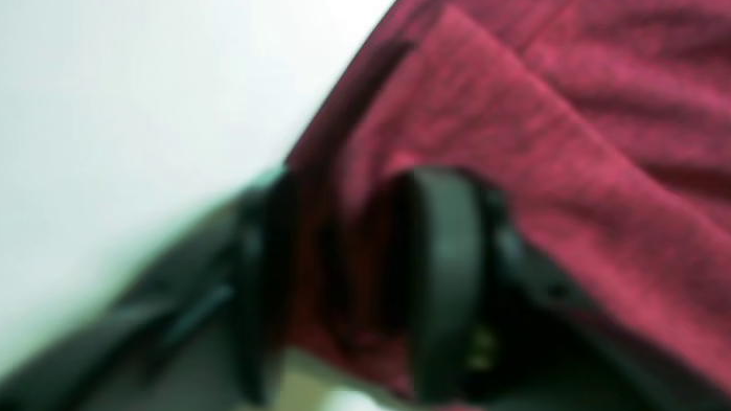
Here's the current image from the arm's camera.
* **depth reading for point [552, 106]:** 12.1 cm.
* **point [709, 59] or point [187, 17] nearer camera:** Point [187, 17].
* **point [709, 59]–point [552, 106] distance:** 5.2 cm.
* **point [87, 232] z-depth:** 10.9 cm.
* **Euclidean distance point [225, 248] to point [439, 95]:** 5.3 cm.
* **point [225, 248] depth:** 8.8 cm.
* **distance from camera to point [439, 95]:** 11.5 cm.
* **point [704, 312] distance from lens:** 14.5 cm.
